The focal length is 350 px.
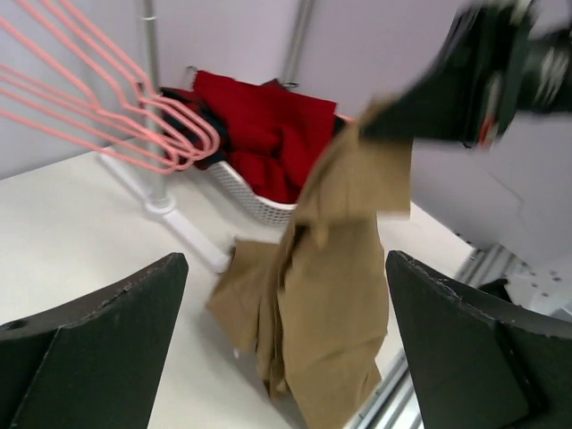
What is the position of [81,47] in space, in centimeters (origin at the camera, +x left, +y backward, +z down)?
(34.6, -57.6, -27.5)

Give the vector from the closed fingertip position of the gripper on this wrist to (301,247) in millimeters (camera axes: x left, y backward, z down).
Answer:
(-13, -163, 13)

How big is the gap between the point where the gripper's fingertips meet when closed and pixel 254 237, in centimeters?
52.9

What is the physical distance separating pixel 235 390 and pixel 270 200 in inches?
12.29

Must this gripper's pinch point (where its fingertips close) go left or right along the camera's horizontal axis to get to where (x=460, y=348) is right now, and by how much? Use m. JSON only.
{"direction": "right", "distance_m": 0.045}

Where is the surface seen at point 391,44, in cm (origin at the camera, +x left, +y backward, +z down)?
(-23.9, -79.9, -38.9)

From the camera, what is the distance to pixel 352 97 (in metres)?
0.930

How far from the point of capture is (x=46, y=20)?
1.707 ft

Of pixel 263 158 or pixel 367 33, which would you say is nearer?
pixel 263 158

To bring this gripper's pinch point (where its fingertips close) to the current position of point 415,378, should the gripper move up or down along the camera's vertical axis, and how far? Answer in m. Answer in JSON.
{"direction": "down", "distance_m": 0.039}

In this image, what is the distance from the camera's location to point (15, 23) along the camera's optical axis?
501mm

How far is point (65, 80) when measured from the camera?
598mm

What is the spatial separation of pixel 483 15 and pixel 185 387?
1.670ft

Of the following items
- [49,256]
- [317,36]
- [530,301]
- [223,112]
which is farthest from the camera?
[317,36]

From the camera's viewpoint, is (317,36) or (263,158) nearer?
(263,158)

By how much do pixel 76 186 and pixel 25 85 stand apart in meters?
0.184

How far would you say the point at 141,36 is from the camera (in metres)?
0.406

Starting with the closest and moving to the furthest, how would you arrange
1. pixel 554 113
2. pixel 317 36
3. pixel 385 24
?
pixel 554 113
pixel 385 24
pixel 317 36

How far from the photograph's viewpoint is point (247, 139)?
689 mm

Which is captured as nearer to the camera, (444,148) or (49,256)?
(49,256)

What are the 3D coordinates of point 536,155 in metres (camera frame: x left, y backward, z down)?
(-0.503, -0.697, -0.116)

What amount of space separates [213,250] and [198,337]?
5.99 inches

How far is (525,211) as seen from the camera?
758 mm

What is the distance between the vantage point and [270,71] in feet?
3.233

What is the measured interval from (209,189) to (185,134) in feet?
0.425

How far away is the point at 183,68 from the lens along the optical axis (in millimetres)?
760

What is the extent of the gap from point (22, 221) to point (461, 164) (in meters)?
0.891
